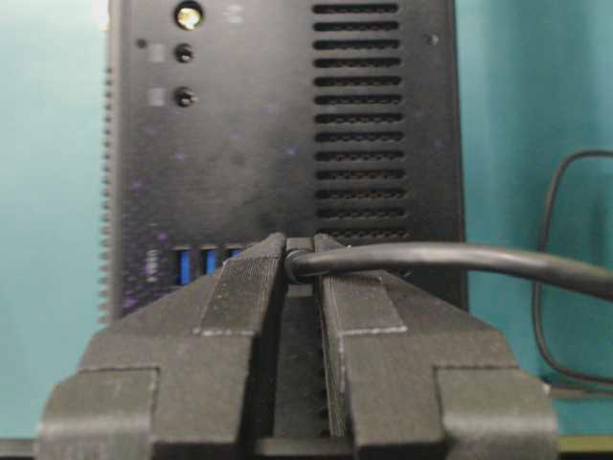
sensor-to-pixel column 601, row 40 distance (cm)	41.0
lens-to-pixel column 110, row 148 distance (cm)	20.4
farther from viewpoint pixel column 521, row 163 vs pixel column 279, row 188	pixel column 521, row 163
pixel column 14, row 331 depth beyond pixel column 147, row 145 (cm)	17.9
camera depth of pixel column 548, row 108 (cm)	40.4
